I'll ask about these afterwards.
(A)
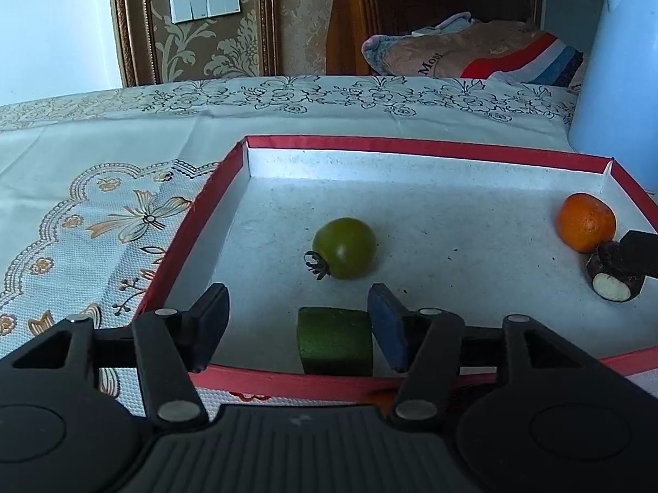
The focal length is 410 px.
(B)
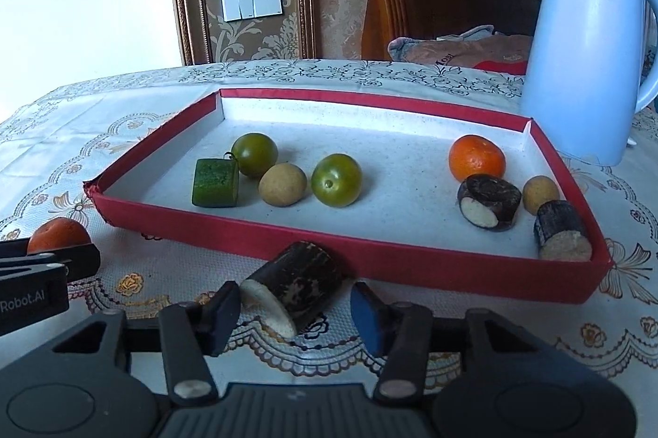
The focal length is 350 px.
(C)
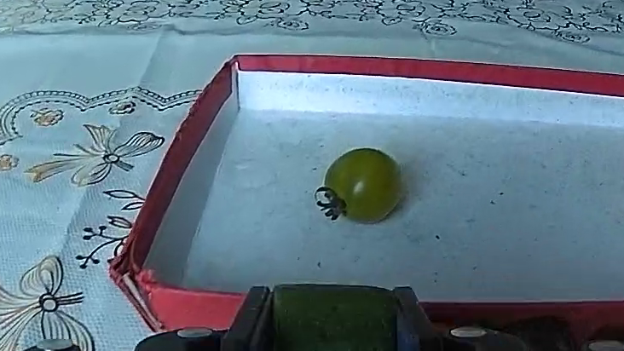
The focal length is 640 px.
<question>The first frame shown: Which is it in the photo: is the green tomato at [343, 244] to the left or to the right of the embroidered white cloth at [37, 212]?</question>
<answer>right</answer>
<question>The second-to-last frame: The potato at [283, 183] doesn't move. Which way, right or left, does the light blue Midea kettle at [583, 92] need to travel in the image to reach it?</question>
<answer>left</answer>
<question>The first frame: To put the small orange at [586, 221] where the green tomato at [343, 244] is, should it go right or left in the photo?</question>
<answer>left</answer>
